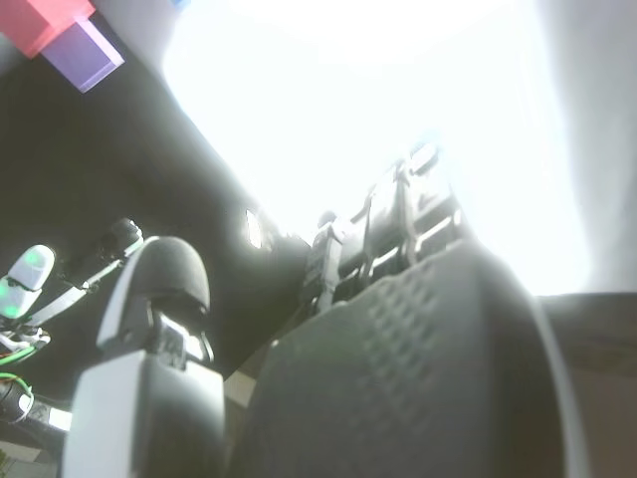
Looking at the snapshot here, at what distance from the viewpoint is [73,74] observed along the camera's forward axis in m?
0.343

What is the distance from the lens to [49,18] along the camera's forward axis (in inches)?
11.78
